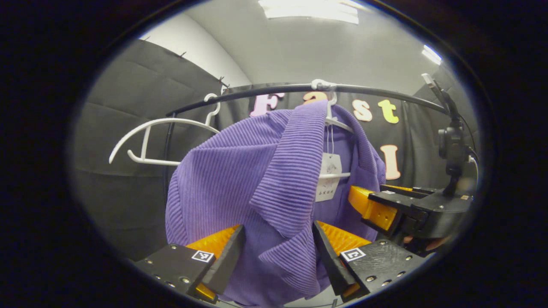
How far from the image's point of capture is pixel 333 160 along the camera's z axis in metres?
0.20

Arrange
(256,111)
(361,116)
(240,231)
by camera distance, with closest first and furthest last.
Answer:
(240,231)
(361,116)
(256,111)

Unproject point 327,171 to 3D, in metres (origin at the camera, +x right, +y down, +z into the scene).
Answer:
(0.079, 0.028, 0.193)

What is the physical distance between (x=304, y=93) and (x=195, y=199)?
47.57 inches

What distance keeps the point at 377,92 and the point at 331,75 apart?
251.1 cm

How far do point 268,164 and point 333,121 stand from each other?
5.65 inches

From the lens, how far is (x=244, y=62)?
6.256 ft

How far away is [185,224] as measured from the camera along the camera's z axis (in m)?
0.09

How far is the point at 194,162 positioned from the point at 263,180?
2.66 inches

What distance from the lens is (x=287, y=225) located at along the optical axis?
97 mm

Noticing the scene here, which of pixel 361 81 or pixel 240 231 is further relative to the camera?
pixel 361 81

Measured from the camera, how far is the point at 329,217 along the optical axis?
0.20 m

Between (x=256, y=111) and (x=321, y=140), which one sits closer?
(x=321, y=140)

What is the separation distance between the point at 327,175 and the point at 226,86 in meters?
1.58

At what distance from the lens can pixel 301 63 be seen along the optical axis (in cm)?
182.1

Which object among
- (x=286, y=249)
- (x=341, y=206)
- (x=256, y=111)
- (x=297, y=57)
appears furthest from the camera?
(x=297, y=57)

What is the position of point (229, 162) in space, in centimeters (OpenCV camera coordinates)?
(-4.2, 0.7, 12.1)

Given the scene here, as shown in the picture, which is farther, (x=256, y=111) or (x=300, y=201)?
(x=256, y=111)

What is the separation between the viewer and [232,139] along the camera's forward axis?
12.9 centimetres

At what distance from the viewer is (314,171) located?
10.5 cm

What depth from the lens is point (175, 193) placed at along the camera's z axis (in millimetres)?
98

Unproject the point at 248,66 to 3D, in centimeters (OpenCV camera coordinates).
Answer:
(-49.8, -192.0, 204.4)

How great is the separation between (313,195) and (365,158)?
0.17 meters
